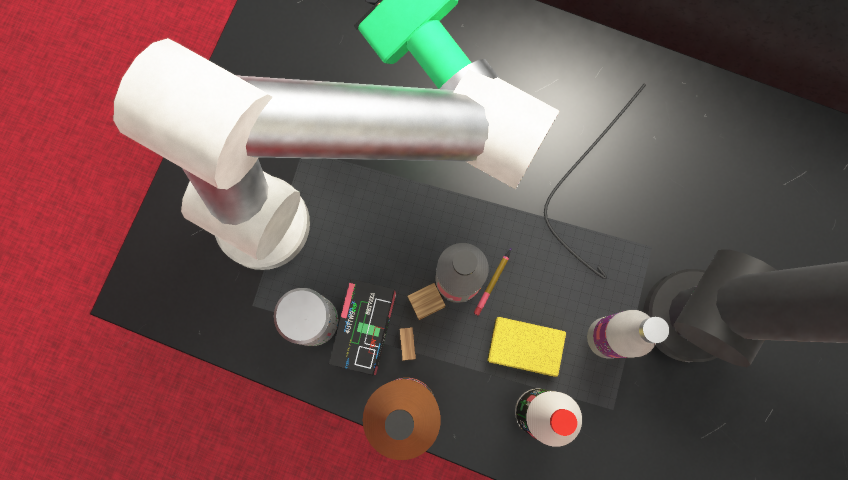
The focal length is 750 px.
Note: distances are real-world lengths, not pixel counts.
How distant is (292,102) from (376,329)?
0.389 m

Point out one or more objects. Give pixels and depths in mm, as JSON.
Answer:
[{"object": "can", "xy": [305, 317], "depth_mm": 987}, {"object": "sponge", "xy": [526, 346], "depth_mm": 1065}]

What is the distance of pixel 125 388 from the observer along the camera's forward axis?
1.891 metres

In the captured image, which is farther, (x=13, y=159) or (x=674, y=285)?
(x=13, y=159)

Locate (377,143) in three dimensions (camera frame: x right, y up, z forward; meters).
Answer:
(-0.048, 0.101, 0.782)

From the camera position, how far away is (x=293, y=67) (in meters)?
1.162

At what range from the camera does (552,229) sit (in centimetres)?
111.4

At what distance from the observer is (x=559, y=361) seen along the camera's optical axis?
1.061m

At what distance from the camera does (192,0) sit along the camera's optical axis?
206.6 cm

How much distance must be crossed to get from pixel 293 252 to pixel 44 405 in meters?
1.177

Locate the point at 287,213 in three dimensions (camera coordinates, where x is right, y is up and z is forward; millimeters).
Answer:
(-179, 35, 985)

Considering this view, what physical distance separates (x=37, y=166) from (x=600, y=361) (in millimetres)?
1608

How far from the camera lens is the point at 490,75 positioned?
857 mm

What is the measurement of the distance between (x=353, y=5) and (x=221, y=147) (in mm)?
582

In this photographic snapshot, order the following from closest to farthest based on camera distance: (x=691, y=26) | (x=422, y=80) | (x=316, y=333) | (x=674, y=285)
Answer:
1. (x=316, y=333)
2. (x=674, y=285)
3. (x=422, y=80)
4. (x=691, y=26)

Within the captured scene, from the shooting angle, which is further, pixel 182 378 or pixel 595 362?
pixel 182 378

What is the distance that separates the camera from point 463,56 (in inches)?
34.43

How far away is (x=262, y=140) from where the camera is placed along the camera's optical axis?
0.729 meters
